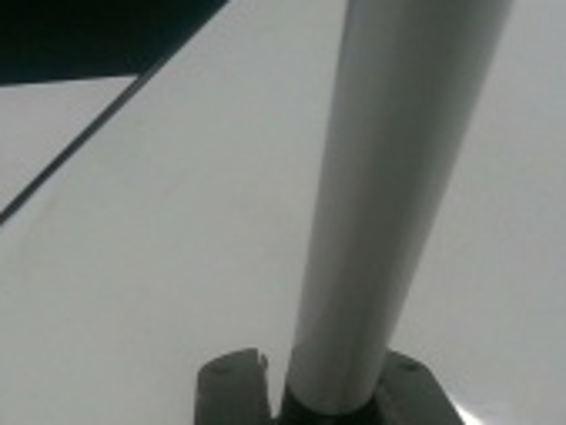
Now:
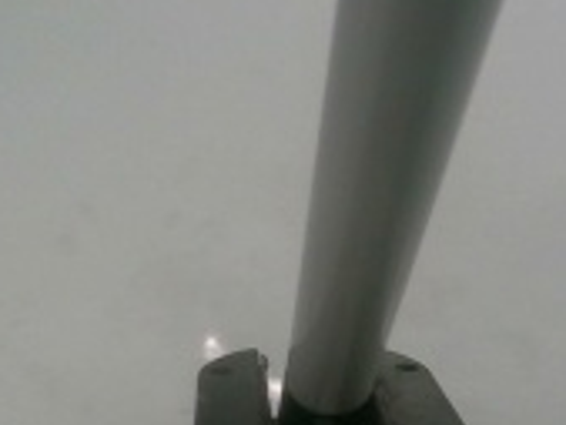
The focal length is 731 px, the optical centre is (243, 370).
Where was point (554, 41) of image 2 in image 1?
out of view
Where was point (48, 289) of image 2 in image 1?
out of view
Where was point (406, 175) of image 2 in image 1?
on the gripper
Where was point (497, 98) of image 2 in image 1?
out of view
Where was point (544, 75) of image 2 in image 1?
out of view
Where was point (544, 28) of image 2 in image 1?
out of view
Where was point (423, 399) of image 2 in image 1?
on the gripper
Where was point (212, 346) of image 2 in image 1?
out of view
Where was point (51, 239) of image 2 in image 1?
out of view
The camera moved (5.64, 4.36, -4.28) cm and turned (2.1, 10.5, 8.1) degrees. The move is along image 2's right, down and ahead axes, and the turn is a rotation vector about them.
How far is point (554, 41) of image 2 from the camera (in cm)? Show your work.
Same point in image 1: out of view, so can't triangulate
Depth ≈ 14.0 cm
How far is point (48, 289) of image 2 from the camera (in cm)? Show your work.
Same point in image 1: out of view, so can't triangulate
Depth ≈ 15.6 cm
